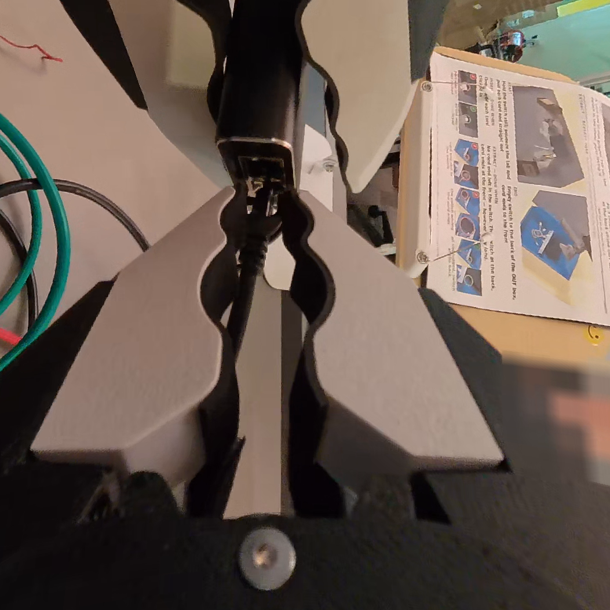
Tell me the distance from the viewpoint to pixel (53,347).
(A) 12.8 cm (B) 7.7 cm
B
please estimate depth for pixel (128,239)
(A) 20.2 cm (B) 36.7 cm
B
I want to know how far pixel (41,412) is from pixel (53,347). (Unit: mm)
13 mm
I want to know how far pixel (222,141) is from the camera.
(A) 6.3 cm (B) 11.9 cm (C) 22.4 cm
B
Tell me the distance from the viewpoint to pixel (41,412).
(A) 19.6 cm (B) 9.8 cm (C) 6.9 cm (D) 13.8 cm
C
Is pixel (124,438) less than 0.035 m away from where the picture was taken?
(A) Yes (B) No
B
